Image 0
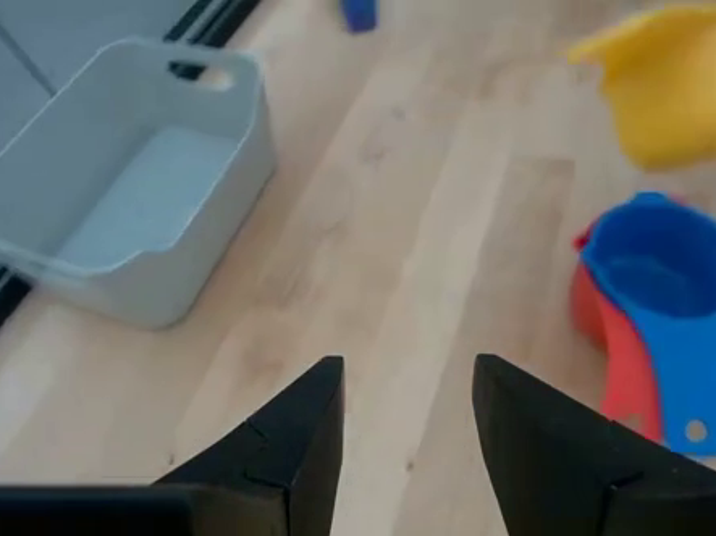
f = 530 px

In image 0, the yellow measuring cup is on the right.
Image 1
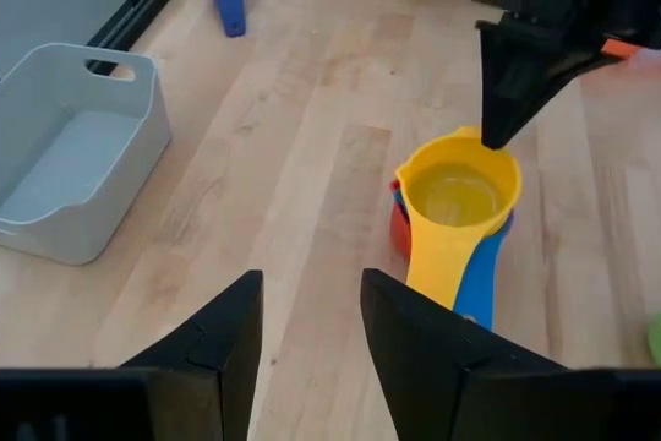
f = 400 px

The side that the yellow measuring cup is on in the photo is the right.
